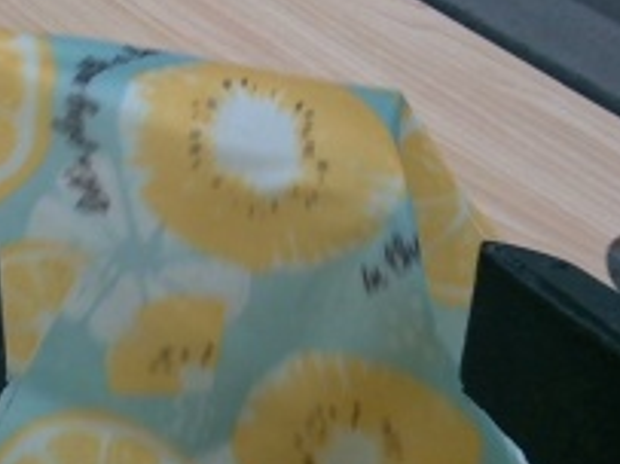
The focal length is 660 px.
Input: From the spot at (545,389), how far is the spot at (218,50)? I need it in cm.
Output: 30.7 cm
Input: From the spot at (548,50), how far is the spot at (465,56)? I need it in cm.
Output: 101.5 cm
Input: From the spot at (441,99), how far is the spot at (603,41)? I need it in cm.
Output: 114.1 cm
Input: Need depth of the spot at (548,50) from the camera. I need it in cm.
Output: 132.8 cm
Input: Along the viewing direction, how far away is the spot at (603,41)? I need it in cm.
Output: 137.7 cm
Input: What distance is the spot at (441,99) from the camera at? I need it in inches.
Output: 14.9 in
